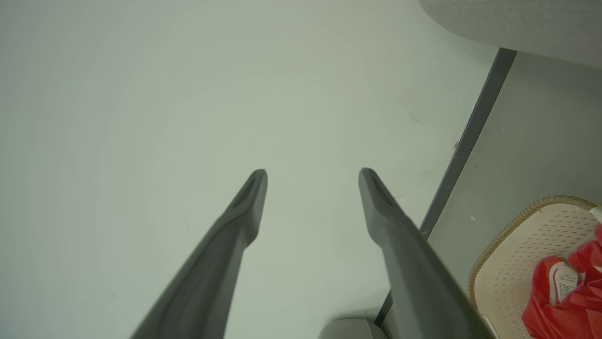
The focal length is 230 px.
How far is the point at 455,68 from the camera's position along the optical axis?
0.477 meters

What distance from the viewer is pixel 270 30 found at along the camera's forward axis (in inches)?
17.80

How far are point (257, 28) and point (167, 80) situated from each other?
0.664 ft

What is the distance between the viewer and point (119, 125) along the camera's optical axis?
46.1 cm

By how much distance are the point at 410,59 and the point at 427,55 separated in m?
0.034

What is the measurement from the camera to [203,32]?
433 mm

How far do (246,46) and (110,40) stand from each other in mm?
244

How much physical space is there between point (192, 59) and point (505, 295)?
0.694 meters

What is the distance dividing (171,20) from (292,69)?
237mm

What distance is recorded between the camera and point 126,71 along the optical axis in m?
0.429

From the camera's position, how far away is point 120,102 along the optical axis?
0.449 meters

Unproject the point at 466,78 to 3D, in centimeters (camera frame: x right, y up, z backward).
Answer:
(34.6, 18.7, -48.4)

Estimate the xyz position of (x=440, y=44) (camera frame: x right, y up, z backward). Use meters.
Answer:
(0.281, 0.248, -0.465)

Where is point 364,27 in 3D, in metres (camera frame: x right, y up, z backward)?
(0.124, 0.279, -0.462)

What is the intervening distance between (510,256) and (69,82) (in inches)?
32.82

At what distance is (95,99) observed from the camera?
0.439 meters

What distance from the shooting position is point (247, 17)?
438 millimetres

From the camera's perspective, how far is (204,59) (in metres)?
0.444
